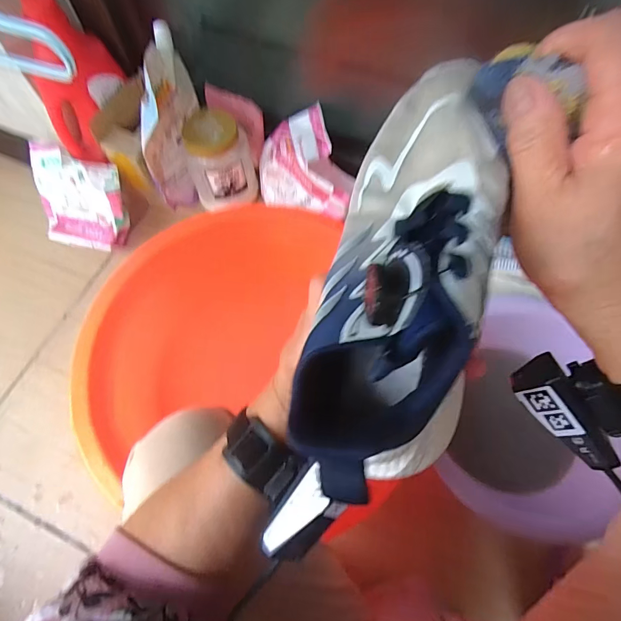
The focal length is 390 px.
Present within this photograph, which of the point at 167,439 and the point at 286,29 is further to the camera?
the point at 286,29

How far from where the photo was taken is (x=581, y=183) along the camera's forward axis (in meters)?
0.165

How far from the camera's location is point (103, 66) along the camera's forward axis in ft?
2.284

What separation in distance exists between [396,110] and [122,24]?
71.2cm

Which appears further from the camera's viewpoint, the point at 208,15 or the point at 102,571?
the point at 208,15

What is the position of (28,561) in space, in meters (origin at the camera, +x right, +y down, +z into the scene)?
(-0.440, 0.391, 0.607)

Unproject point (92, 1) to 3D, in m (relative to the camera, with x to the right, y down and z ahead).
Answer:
(-0.374, -0.530, 0.670)

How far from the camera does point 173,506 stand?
0.268m

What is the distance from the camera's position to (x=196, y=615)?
9.85 inches

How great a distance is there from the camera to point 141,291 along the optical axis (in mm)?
654

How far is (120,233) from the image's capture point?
802mm

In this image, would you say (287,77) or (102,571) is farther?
(287,77)

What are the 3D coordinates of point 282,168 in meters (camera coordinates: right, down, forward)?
(-0.050, -0.253, 0.694)

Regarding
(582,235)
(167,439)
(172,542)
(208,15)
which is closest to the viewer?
(582,235)

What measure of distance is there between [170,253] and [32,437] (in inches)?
15.72

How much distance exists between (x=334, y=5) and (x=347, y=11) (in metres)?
0.033

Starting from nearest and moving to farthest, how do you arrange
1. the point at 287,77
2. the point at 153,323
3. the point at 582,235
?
1. the point at 582,235
2. the point at 153,323
3. the point at 287,77

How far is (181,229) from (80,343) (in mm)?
248

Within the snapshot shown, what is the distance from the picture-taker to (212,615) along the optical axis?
0.257 m

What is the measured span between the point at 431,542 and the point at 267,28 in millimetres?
1015

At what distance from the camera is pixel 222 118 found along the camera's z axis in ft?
2.112

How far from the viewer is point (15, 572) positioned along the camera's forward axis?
0.606 metres

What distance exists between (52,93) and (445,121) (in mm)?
768
